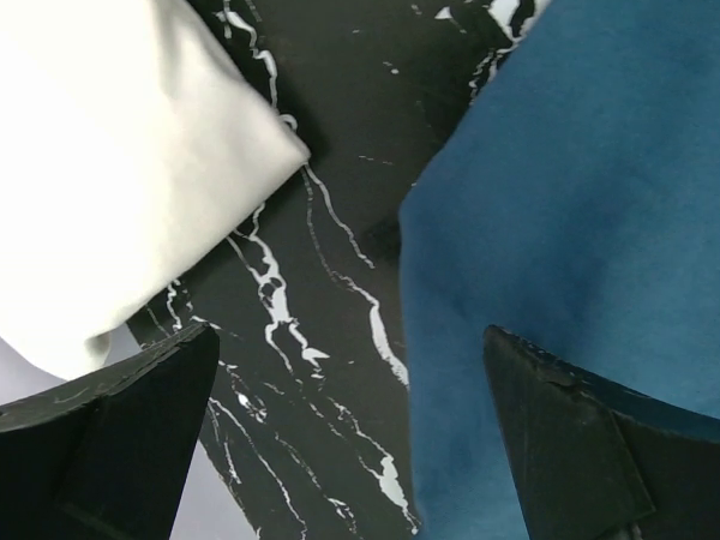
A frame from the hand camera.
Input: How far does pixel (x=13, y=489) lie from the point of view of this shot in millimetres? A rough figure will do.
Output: 61 mm.
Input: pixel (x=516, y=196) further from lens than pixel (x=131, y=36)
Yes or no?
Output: No.
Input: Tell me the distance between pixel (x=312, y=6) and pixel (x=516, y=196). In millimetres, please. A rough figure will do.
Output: 98 mm.
